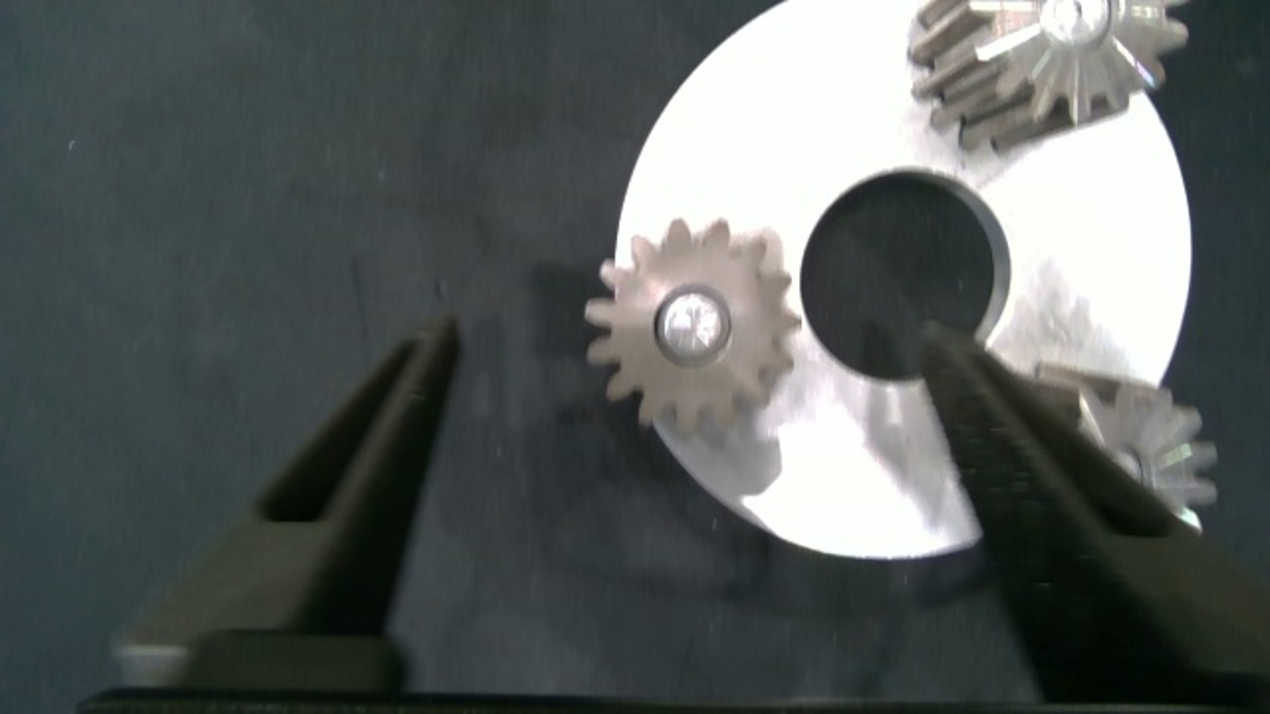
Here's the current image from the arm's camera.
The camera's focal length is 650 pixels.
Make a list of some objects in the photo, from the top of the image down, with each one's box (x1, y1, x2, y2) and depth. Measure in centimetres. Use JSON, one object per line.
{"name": "silver metal disc", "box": [615, 0, 1191, 559], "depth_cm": 14.6}
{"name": "metal gear", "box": [909, 0, 1189, 149], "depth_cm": 12.0}
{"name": "metal gear", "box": [585, 220, 802, 432], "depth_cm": 12.9}
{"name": "metal gear", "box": [1040, 367, 1216, 528], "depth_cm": 13.1}

